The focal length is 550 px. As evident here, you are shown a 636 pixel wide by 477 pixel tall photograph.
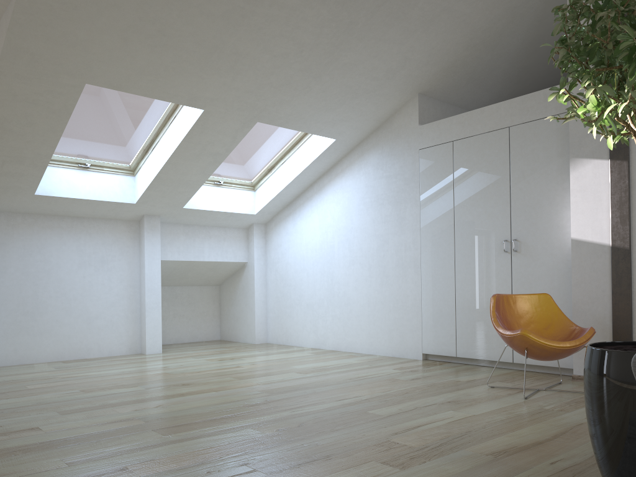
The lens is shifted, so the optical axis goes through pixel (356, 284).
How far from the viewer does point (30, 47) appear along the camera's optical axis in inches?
158

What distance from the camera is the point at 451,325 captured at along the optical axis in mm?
5590

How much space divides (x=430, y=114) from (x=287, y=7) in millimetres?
2204

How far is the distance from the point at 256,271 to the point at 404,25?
4092 mm

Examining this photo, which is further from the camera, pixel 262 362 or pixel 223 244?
pixel 223 244

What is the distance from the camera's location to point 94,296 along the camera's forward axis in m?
6.52

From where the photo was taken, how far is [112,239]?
21.9 feet

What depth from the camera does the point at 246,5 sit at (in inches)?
165

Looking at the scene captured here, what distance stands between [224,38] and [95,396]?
2977 millimetres

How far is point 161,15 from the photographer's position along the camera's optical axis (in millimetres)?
4063

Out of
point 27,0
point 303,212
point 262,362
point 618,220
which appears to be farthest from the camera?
point 303,212

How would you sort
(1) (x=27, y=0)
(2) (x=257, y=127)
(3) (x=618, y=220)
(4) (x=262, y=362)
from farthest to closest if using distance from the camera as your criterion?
(2) (x=257, y=127) > (4) (x=262, y=362) > (3) (x=618, y=220) > (1) (x=27, y=0)

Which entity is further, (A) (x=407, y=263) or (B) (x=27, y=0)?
(A) (x=407, y=263)

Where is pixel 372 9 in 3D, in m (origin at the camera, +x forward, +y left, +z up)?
(4.56, -0.13, 2.28)

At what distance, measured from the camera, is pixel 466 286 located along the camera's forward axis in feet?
17.9

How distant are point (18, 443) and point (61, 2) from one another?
9.49ft

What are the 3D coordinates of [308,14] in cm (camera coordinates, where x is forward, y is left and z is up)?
(444, 38, 217)

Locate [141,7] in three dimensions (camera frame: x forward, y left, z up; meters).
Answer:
(3.95, 1.54, 1.99)

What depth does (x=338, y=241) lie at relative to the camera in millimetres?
6829

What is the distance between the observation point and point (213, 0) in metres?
4.07

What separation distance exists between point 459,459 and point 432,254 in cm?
346

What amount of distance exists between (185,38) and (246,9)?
0.54 m

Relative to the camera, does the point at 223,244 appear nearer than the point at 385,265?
No
